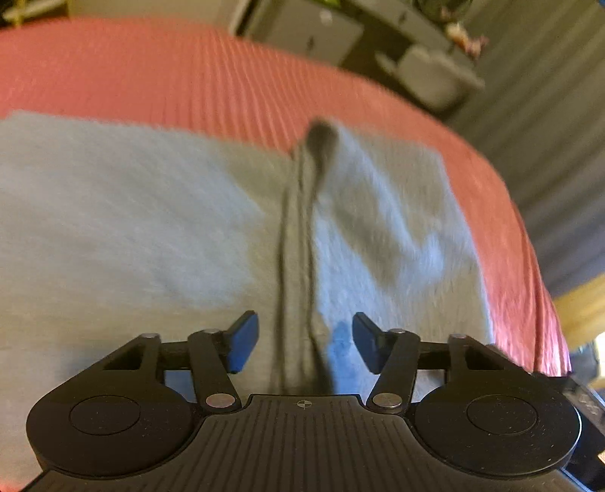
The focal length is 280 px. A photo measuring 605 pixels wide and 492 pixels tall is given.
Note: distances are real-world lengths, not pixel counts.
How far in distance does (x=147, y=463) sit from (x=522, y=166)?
5.480ft

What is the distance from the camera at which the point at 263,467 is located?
0.140 feet

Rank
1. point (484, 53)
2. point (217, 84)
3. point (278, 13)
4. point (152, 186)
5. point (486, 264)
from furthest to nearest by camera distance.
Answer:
point (484, 53) → point (278, 13) → point (486, 264) → point (217, 84) → point (152, 186)

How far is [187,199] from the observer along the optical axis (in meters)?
0.186

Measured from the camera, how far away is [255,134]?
25.9 centimetres

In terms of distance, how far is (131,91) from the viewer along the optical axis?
20.9 centimetres

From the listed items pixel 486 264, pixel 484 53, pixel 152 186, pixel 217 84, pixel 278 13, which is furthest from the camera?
pixel 484 53

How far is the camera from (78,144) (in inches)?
6.17

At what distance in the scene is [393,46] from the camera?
1.212 metres

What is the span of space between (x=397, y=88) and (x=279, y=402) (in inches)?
65.52

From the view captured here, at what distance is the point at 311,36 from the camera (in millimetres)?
1060

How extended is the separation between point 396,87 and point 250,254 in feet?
5.143

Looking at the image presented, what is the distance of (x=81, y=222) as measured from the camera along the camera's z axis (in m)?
0.140

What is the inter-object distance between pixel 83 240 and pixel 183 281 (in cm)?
7.2

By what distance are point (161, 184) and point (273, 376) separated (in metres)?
0.149

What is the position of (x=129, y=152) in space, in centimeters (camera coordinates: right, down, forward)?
(-13.3, -7.5, 17.9)

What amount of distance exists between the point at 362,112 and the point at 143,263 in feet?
1.275

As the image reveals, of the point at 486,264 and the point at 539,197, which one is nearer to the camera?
the point at 486,264

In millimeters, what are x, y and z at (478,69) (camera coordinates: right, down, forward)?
(1097, -1141, 1258)

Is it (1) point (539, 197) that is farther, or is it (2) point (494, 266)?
(1) point (539, 197)

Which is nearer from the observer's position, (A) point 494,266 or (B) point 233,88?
(B) point 233,88

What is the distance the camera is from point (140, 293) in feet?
0.487

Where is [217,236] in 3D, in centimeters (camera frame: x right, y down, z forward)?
(-5.8, -1.0, 18.4)
